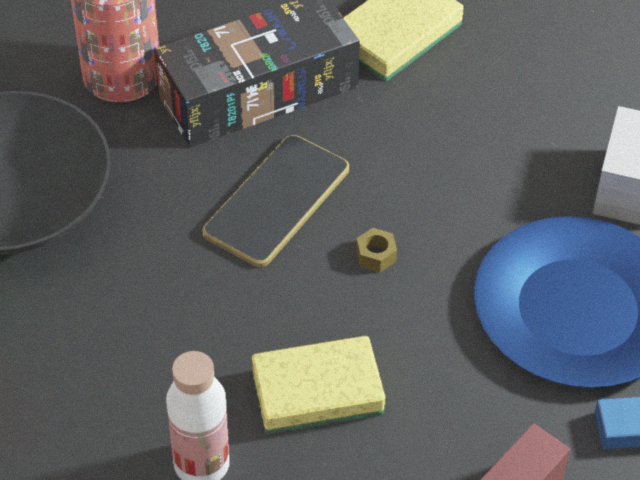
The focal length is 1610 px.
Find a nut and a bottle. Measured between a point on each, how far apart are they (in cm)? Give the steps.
Nut: pixel (376, 258), depth ≈ 139.2 cm
Bottle: pixel (197, 419), depth ≈ 119.5 cm
Gap in the image plane ≈ 18.3 cm
Depth gap = 139.2 − 119.5 = 19.7 cm
Distance = √(gap in the image plane² + depth gap²) = √(18.3² + 19.7²) = 26.9 cm
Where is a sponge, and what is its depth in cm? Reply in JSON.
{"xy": [400, 31], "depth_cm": 155.4}
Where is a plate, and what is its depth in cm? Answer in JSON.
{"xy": [565, 300], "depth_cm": 138.2}
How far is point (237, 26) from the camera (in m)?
1.501
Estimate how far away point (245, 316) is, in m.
1.373
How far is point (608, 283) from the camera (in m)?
1.394
